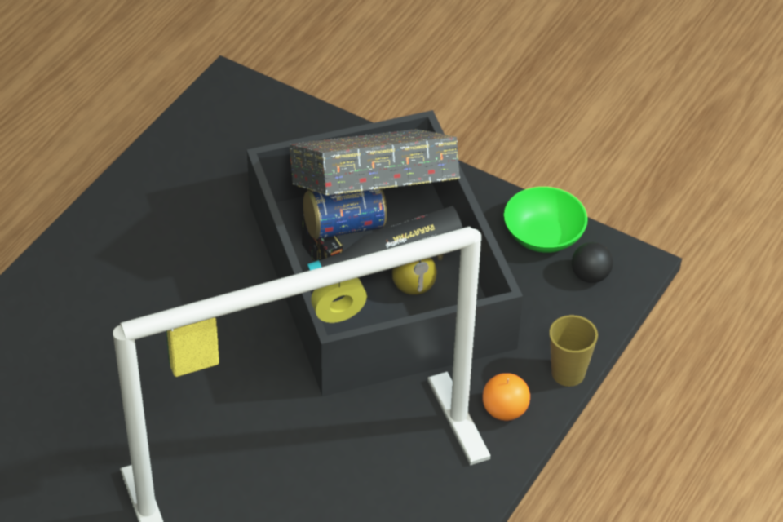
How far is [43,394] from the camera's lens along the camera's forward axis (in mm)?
2803

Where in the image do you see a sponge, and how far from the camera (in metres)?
(192, 347), 2.445 metres

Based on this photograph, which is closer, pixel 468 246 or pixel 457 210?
pixel 468 246

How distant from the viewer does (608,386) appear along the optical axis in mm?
3953

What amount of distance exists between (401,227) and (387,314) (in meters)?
0.140

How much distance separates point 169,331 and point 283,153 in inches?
24.91

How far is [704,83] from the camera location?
4.556m

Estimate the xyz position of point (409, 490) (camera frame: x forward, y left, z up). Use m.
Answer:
(2.703, -0.024, -0.318)

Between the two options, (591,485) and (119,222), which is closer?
(119,222)

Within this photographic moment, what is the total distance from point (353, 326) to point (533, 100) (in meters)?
1.723

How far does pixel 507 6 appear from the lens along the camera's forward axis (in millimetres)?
4727

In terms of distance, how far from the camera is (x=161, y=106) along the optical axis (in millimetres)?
4473

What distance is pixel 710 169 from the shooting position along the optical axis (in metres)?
4.369

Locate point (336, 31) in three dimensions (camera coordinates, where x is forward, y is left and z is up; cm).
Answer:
(465.5, 13.2, 54.8)

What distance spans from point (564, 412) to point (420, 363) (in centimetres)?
22.0

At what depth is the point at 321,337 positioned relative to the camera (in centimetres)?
272.8

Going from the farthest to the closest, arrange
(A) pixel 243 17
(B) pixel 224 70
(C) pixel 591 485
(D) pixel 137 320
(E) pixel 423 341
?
(A) pixel 243 17 → (C) pixel 591 485 → (B) pixel 224 70 → (E) pixel 423 341 → (D) pixel 137 320

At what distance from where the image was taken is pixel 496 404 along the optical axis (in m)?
2.748
